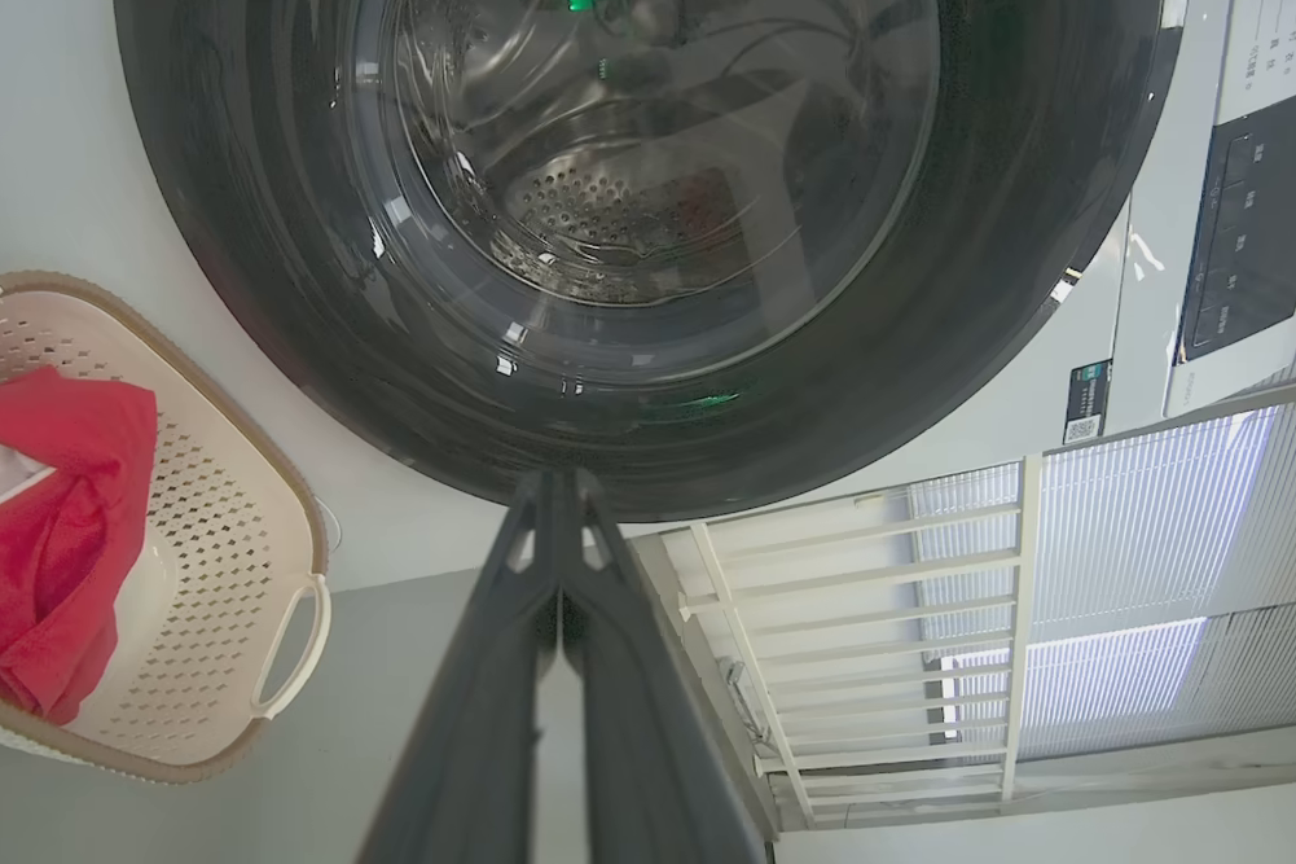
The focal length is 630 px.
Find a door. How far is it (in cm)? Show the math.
Location: (246, 255)
Edges: (179, 226), (1108, 226)
Apparent size = 1108 - 179 = 929 px
True size ≈ 49.2 cm
Depth = focal length * true size / apparent size = 630 * 49.2 / 929 = 33.4 cm
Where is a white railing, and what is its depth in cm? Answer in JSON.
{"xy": [892, 605], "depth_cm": 194.8}
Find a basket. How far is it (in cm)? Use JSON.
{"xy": [286, 501], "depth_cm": 51.4}
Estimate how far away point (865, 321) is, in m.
0.365
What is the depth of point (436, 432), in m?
0.431
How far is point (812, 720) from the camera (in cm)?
237.7
